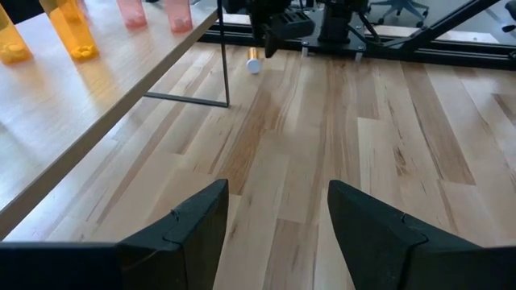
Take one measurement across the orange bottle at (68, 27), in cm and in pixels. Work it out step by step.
True size ≈ 2.4 cm
Endpoints: (58, 33), (85, 18)
Apparent size = √((85 - 58)² + (33 - 18)²) = 31 px
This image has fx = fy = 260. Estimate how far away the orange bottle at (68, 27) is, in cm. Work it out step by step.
Depth = focal length · true size / apparent size = 260 · 2.4 / 31 = 20.1 cm
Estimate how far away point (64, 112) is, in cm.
16.9
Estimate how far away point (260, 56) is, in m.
0.534
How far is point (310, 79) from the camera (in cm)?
46.9
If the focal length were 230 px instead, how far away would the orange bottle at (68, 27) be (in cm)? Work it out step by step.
Depth = focal length · true size / apparent size = 230 · 2.4 / 31 = 17.8 cm
